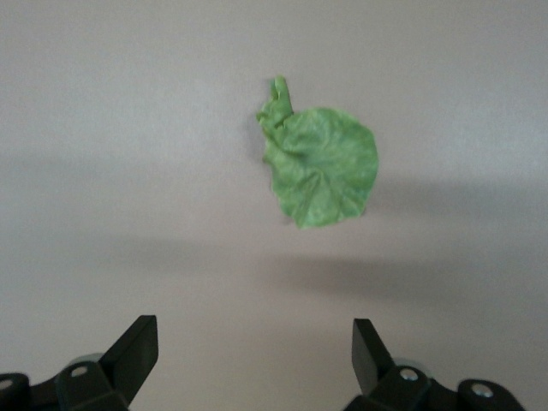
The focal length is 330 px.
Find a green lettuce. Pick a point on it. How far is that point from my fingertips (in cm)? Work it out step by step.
Where the fingertips would meet: pixel (255, 334), depth ≈ 16.4 cm
Green lettuce: pixel (320, 153), depth ≈ 29.8 cm
Ahead = object depth - fingertip depth = 29.8 - 16.4 = 13.4 cm
Right of the fingertips ≈ 5.0 cm
Down from the fingertips ≈ -11.2 cm
Straight-line distance = √(ahead² + right² + down²) = √(13.4² + 5.0² + (-11.2)²) = 18.2 cm
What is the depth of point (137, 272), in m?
0.346
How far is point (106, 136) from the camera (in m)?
0.326
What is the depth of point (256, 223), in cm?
32.8
